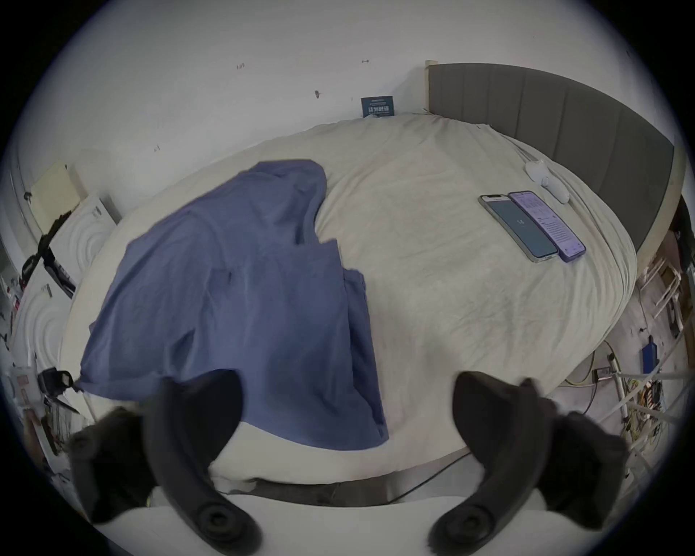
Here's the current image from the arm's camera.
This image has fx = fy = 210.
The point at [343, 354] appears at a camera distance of 156 millimeters.
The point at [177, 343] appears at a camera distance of 185 millimeters.
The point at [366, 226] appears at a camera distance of 262 millimeters.
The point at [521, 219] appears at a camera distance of 235 millimeters.
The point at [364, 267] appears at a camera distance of 222 millimeters.
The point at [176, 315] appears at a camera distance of 215 millimeters.
